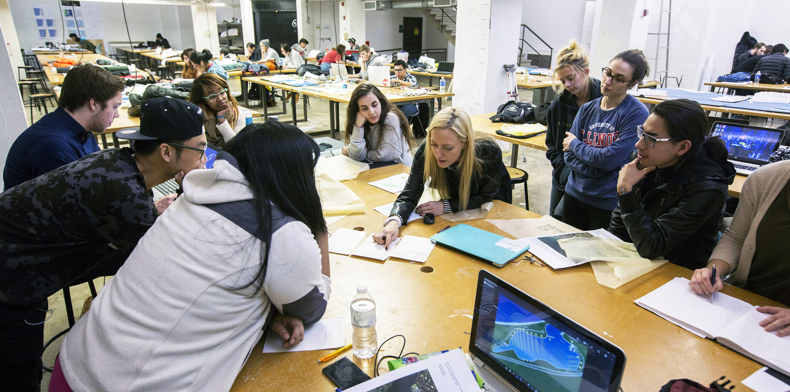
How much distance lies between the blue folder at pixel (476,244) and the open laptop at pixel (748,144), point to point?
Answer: 1806 mm
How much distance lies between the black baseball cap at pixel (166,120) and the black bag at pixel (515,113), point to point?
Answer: 2596 mm
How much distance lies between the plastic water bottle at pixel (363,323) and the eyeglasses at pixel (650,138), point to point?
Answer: 1075 mm
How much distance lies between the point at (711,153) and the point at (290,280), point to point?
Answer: 1315 mm
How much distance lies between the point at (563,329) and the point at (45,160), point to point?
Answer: 1924 mm
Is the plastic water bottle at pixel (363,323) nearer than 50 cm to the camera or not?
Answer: Nope
